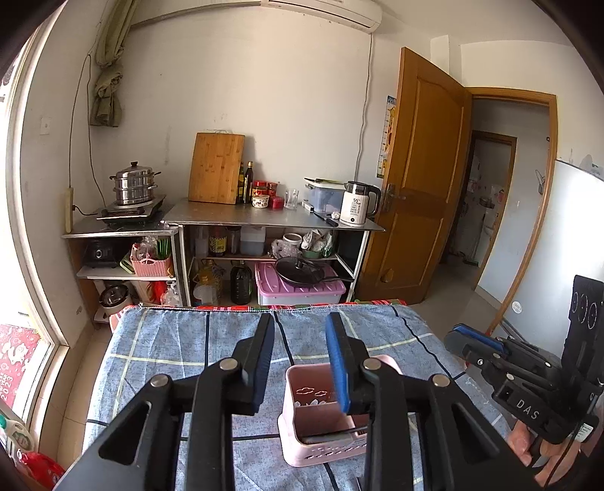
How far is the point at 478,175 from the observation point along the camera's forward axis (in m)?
2.593

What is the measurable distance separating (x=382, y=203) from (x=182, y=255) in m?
1.166

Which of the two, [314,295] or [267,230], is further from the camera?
[267,230]

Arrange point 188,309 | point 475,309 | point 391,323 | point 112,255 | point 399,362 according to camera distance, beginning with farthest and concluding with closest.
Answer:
point 475,309 → point 112,255 → point 391,323 → point 188,309 → point 399,362

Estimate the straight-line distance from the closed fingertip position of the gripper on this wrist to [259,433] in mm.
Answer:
270

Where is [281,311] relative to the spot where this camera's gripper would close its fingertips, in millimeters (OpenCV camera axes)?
(-40, 89, 414)

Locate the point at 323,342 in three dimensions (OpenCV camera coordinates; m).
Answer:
(0.054, 0.178, 0.476)

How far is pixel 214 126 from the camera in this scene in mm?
1190

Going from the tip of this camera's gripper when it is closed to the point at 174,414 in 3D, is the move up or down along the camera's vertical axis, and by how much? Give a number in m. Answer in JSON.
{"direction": "down", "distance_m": 0.018}

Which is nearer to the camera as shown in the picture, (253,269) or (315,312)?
(315,312)

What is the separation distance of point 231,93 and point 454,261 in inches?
138.12

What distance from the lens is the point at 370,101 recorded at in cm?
133.3

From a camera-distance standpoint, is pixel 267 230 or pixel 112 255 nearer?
pixel 112 255

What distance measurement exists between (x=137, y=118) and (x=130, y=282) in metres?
1.065

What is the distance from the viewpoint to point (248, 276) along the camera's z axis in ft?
5.043

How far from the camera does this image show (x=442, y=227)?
157.9 cm

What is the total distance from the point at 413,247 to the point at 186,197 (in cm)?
161.2

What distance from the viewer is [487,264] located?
6.982ft

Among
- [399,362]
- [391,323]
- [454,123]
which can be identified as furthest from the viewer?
[454,123]

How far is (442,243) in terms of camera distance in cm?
166.4

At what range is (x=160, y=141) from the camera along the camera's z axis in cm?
112.0

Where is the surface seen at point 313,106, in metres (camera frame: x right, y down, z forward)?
(0.096, -0.999, 1.278)

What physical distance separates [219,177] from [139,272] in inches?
28.18

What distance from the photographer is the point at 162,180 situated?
123.5cm

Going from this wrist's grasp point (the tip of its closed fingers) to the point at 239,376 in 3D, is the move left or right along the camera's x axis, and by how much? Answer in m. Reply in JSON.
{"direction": "left", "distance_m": 0.021}

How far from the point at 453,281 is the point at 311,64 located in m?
2.806

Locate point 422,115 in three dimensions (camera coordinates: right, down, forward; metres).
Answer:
(0.786, -0.915, 1.112)
